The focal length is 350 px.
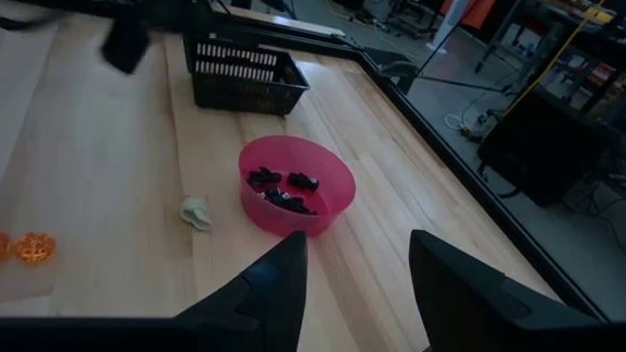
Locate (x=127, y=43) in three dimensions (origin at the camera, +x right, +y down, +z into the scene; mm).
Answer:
(-138, -99, 268)

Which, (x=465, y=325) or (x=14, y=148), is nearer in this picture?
(x=465, y=325)

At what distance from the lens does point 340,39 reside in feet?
2.618

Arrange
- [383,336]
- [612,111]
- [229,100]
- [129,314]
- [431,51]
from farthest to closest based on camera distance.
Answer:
[431,51] > [612,111] > [229,100] > [383,336] > [129,314]

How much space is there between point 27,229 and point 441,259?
1.033 ft

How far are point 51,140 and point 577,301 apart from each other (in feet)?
1.902

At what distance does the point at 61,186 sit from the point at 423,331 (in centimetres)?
34.2

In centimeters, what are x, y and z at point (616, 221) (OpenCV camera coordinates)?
(209.4, 31.5, 236.0)

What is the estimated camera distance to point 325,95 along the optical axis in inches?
23.96

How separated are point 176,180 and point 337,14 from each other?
3937 millimetres

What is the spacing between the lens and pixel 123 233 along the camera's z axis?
11.68 inches

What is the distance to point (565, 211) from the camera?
2245 millimetres

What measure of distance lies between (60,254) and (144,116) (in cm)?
20.0

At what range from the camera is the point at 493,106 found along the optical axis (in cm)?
334.2

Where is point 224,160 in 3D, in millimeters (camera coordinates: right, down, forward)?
(-99, -17, 403)

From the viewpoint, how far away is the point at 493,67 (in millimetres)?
4178

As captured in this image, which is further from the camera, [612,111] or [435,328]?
[612,111]

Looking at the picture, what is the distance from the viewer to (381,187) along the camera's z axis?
456 mm

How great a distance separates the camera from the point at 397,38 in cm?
392.1

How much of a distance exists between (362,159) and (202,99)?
0.741 feet

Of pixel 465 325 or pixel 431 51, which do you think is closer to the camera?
pixel 465 325

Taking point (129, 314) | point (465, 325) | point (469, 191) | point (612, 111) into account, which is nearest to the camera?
point (465, 325)

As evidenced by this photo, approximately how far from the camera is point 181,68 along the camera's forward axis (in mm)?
529
